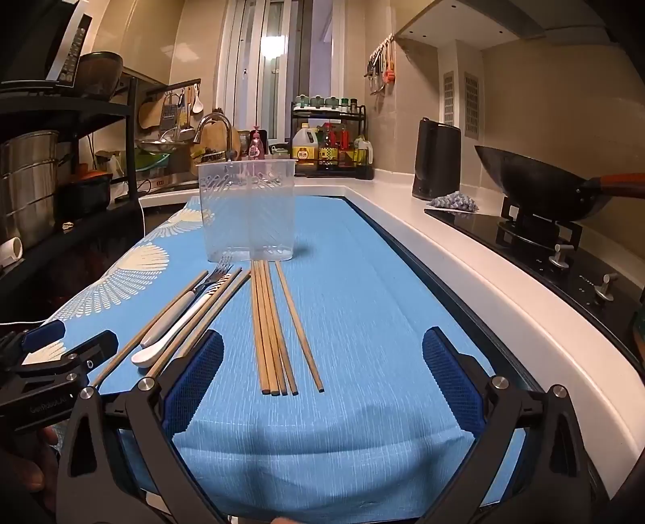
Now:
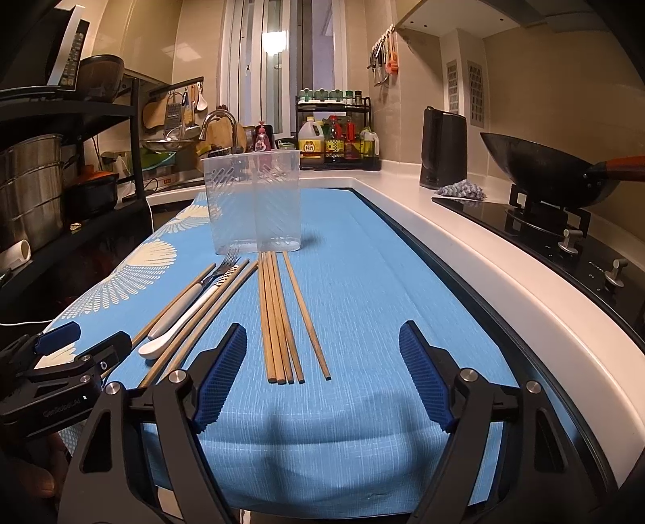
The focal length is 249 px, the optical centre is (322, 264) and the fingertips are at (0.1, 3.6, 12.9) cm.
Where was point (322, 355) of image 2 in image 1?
[315, 367]
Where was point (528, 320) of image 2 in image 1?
[517, 334]
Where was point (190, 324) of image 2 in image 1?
[183, 333]
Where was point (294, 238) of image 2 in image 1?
[287, 246]
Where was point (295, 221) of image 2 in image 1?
[288, 230]
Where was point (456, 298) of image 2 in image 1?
[448, 311]
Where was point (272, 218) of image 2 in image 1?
[265, 226]
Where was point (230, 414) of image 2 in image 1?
[225, 424]
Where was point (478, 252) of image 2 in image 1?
[468, 266]
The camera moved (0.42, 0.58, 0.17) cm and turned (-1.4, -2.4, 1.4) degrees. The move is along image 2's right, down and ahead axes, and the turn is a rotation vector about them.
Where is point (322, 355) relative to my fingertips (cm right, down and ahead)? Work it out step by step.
In image 1: (315, 367)
Lens distortion: small
Corrected for the turn = (315, 367) rotated by (1.4, 2.4, -1.4) degrees = (328, 360)
Shift in x = 328 − 322 = 6 px, too small to triangulate
Estimated depth ≈ 19.0 cm
Right of the camera ≈ 0.0 cm
Down from the camera ≈ 7.3 cm
From the fingertips = (right, down, depth) − fingertips = (0.0, 7.3, 19.0) − (0.1, 3.6, 12.9) = (-0.1, 3.7, 6.1) cm
Is that point where the fingertips would close? no
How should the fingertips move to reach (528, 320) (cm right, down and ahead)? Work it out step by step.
In image 1: (517, 334)
Lens distortion: too large to triangulate
Estimated depth ≈ 15.3 cm
Right of the camera ≈ 17.6 cm
Down from the camera ≈ 4.8 cm
From the fingertips = (right, down, depth) − fingertips = (17.6, 4.8, 15.3) − (0.1, 3.6, 12.9) = (17.5, 1.2, 2.4) cm
Is that point where the fingertips would close? no
